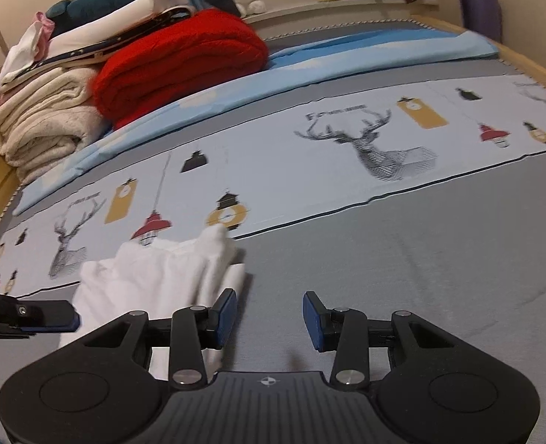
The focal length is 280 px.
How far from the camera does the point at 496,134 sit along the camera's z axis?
1.185 feet

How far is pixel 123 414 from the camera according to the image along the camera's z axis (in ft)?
0.129

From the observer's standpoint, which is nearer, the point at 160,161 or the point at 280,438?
the point at 280,438

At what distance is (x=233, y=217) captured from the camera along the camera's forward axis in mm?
386

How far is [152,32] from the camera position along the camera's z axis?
0.695m

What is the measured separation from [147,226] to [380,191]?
1.187 feet

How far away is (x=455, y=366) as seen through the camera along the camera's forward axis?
0.172 ft

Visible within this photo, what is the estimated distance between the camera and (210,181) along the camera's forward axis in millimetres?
459

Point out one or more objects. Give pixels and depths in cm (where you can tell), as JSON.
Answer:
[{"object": "deer-printed band", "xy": [346, 161]}, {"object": "light blue cloth", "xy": [309, 64], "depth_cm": 67.8}, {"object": "red folded blanket", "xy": [183, 57], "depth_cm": 68.2}]

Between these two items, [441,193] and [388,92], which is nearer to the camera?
[441,193]

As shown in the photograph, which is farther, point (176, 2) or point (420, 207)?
point (176, 2)

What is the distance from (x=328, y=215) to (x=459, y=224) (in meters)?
0.166

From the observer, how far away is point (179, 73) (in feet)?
2.385

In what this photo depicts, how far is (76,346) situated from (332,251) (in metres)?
0.275

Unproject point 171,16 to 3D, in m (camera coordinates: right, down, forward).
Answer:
(-0.327, -0.674, 0.677)

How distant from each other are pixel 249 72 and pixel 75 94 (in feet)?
2.042

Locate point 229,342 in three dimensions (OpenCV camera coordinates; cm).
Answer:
(-4.4, 12.2, 26.2)

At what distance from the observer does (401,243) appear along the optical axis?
28.7cm
